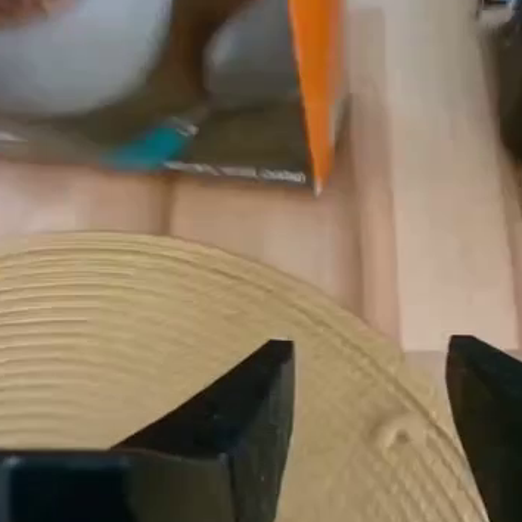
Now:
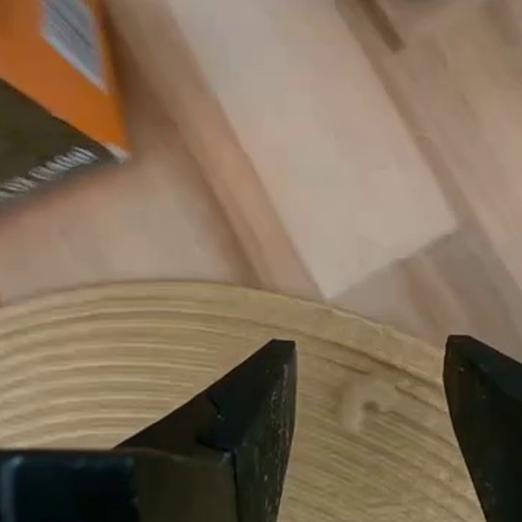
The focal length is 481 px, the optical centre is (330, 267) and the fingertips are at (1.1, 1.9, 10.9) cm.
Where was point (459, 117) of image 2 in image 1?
out of view
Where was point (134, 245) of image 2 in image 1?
[287, 248]
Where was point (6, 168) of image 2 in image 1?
[252, 158]
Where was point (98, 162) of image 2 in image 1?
[301, 186]
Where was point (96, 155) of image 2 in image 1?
[305, 182]
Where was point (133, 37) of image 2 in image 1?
[357, 128]
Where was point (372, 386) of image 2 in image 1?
[410, 423]
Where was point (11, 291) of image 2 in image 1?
[183, 230]
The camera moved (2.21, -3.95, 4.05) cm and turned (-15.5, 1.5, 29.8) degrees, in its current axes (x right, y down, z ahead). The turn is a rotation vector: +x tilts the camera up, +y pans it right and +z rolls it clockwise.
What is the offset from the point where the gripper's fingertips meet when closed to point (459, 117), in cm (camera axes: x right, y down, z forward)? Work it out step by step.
In image 1: out of view, so can't triangulate
Depth by eye ≈ 12.8 cm
Right of the camera = (x - centre x) * depth / focal length = (459 - 330) * 12.8 / 481 = 3.4 cm
Down from the camera = (y - centre y) * depth / focal length = (117 - 267) * 12.8 / 481 = -4.0 cm
Offset = (right, down, depth) - fingertips = (3.4, -4.0, 12.8) - (1.1, 1.9, 10.9) = (2.3, -5.9, 1.9) cm
Between the fingers? no
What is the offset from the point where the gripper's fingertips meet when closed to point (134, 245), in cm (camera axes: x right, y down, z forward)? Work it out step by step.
In image 1: (287, 248)
Lens distortion: small
Corrected for the turn = (287, 248) rotated by (15.5, -1.5, -29.8) degrees = (235, 148)
Parallax in x = 235 - 134 = 101 px
Pixels from centre = 235 - 330 = -95 px
Depth = (focal length * move right - pixels from centre * move ahead) / parallax = (481 * 2.21 - (-95) * 4.05) / 101 = (1063.01 - (-384.75)) / 101 = 1447.76 / 101 = 14.3 cm
Right of the camera = (x - centre x) * depth / focal length = (134 - 330) * 14.3 / 481 = -5.8 cm
Down from the camera = (y - centre y) * depth / focal length = (245 - 267) * 14.3 / 481 = -0.7 cm
Offset = (right, down, depth) - fingertips = (-5.8, -0.7, 14.3) - (1.1, 1.9, 10.9) = (-6.9, -2.6, 3.4) cm
Between the fingers? no
